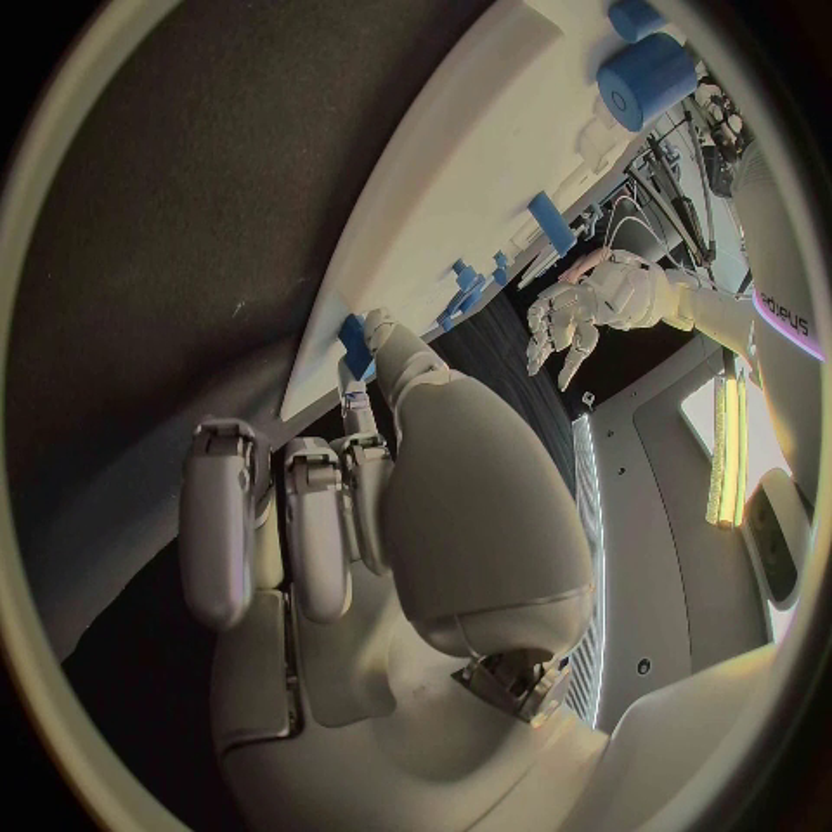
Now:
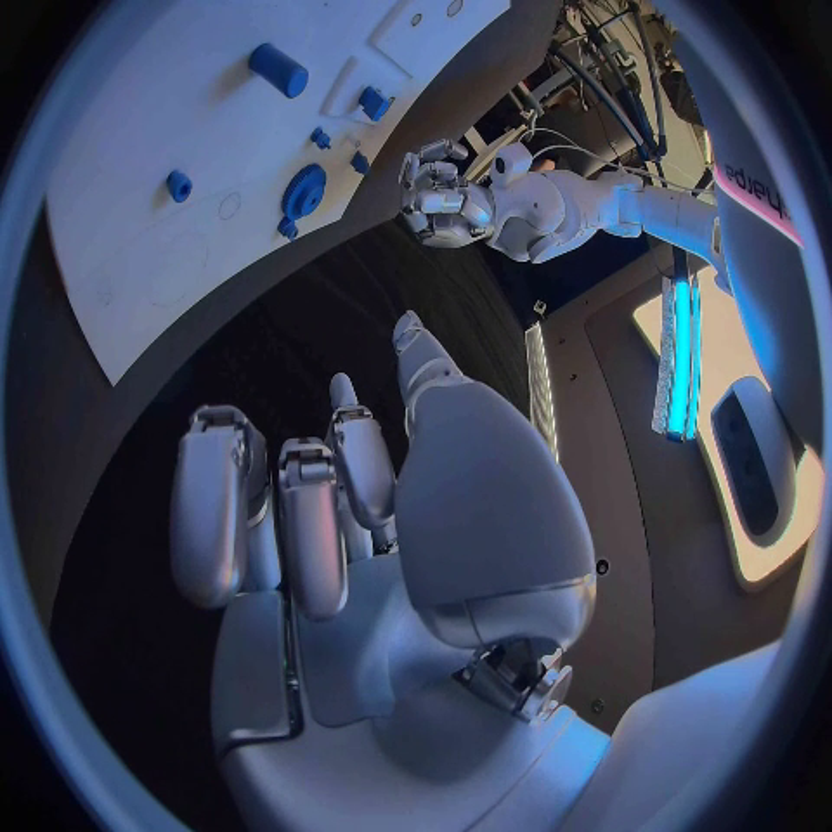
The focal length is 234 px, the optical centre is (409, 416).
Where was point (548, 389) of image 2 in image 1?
[595, 480]
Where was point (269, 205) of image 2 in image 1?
[444, 301]
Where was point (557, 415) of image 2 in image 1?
[604, 510]
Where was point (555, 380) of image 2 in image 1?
[604, 474]
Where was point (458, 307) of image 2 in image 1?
[516, 396]
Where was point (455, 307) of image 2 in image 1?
[513, 396]
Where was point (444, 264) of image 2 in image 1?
[504, 352]
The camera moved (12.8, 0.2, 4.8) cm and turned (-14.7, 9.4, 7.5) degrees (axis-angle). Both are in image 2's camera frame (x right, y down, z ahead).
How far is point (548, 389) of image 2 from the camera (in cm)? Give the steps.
In image 1: (595, 480)
Lens distortion: too large to triangulate
Depth: about 200.7 cm
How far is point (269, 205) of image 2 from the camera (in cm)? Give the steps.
In image 1: (444, 301)
Lens distortion: too large to triangulate
Depth: about 17.9 cm
